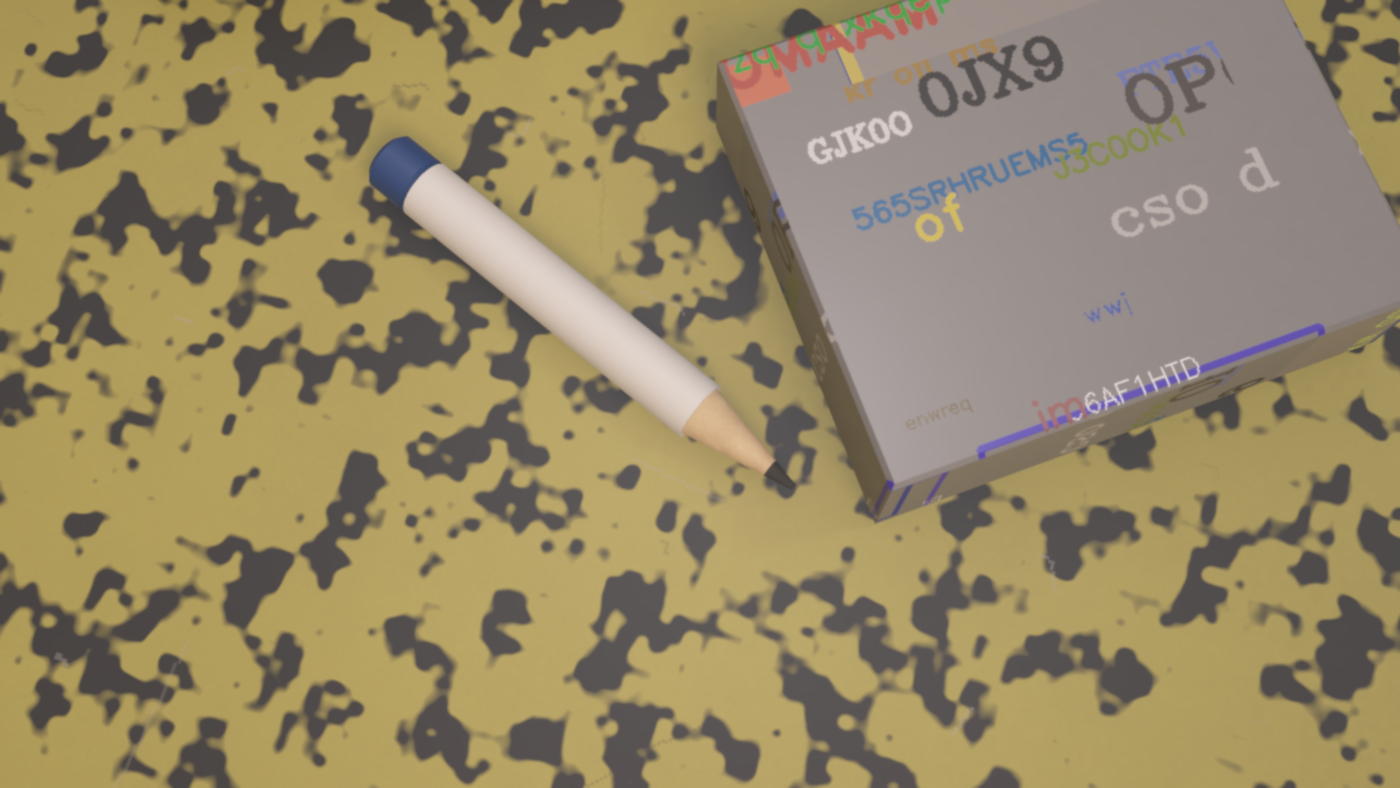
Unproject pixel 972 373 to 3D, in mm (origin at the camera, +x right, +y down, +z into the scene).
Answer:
(41, -3, 248)

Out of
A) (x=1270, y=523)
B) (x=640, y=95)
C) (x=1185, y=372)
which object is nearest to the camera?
(x=1185, y=372)

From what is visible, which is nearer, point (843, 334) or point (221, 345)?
point (843, 334)

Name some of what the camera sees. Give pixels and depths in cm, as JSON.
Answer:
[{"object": "pen", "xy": [566, 303], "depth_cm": 26.8}]

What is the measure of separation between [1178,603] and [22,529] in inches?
7.31

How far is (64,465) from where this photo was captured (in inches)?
10.69

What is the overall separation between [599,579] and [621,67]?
3.54 inches

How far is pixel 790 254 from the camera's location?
0.258 m

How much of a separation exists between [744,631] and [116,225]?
0.126 m

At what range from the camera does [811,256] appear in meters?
0.253

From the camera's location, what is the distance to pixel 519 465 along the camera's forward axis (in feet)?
0.890

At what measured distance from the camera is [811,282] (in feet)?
0.828

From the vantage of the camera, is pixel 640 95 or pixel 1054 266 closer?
pixel 1054 266

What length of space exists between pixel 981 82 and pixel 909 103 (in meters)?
0.012

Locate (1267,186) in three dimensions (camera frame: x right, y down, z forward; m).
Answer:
(0.087, -0.032, 0.256)

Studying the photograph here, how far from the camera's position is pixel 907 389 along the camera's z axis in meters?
0.248

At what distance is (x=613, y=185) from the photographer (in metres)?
0.285

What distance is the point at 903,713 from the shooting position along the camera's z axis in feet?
0.855
